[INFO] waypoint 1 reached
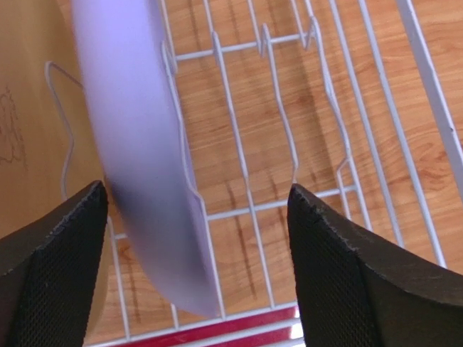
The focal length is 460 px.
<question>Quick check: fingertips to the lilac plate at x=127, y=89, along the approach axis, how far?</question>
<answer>1.1 cm</answer>
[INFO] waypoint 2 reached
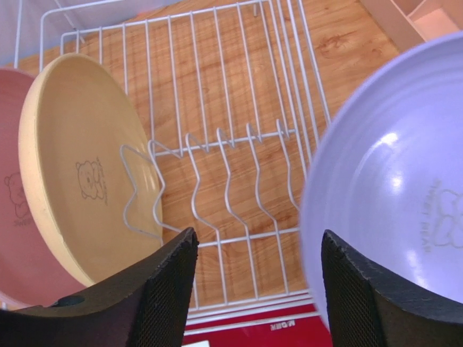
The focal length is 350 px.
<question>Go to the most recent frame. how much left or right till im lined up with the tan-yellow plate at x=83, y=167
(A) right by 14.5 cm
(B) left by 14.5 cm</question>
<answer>B</answer>
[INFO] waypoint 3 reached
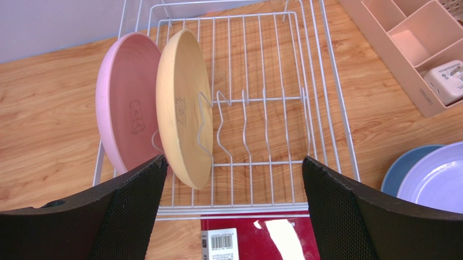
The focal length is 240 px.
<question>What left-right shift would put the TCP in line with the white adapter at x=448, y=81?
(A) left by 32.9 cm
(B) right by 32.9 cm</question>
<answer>B</answer>
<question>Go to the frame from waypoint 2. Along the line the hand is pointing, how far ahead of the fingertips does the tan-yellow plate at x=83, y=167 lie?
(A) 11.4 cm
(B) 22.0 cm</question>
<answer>A</answer>
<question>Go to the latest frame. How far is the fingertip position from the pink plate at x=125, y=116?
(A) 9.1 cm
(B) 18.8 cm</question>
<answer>B</answer>
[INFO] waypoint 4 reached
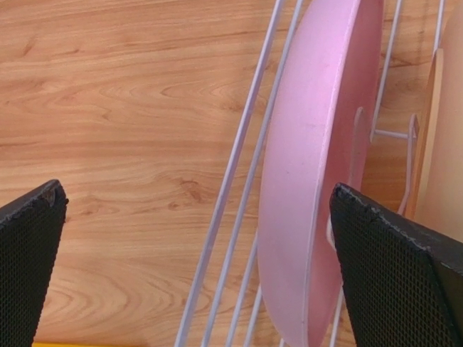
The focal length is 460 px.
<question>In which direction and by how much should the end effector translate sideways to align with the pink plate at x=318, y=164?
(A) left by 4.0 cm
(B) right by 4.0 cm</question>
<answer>B</answer>
